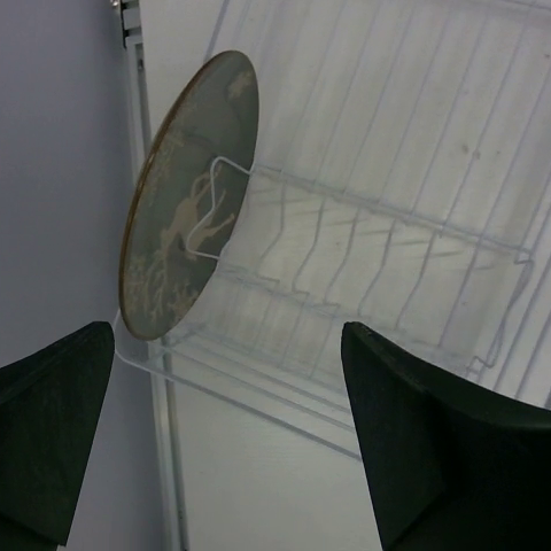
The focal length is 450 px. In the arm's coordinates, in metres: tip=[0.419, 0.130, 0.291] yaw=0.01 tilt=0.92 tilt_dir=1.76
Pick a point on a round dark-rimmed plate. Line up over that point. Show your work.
Round dark-rimmed plate: pixel (210, 123)
Where the gripper would land: (307, 302)
Gap right in the image ≈ -0.046 m
Gap up in the image ≈ 0.120 m
Image right, in the arm's axes = (cos(yaw), sin(yaw)) = (cos(0.01), sin(0.01)) = (1.000, 0.010)
Image up, in the arm's axes = (-sin(yaw), cos(yaw)) = (-0.010, 1.000)
Move = gap right × image right + gap up × image up = -0.046 × (1.000, 0.010) + 0.120 × (-0.010, 1.000) = (-0.047, 0.120) m
Goal = tip + move = (0.419, 0.130) + (-0.047, 0.120) = (0.372, 0.250) m
Length of the move = √((-0.047)² + 0.120²) = 0.129 m
Lined up before the move (within 0.02 m)? 0.129 ≥ 0.02, so no
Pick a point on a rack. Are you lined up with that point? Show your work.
Rack: pixel (429, 149)
Where the gripper would land: (307, 302)
Gap right in the image ≈ 0.111 m
Gap up in the image ≈ 0.137 m
Image right, in the arm's axes = (cos(yaw), sin(yaw)) = (cos(0.01), sin(0.01)) = (1.000, 0.010)
Image up, in the arm's axes = (-sin(yaw), cos(yaw)) = (-0.010, 1.000)
Move = gap right × image right + gap up × image up = 0.111 × (1.000, 0.010) + 0.137 × (-0.010, 1.000) = (0.110, 0.138) m
Goal = tip + move = (0.419, 0.130) + (0.110, 0.138) = (0.529, 0.268) m
Length of the move = √(0.110² + 0.138²) = 0.176 m
Lined up (within 0.02 m)? 0.176 ≥ 0.02, so no
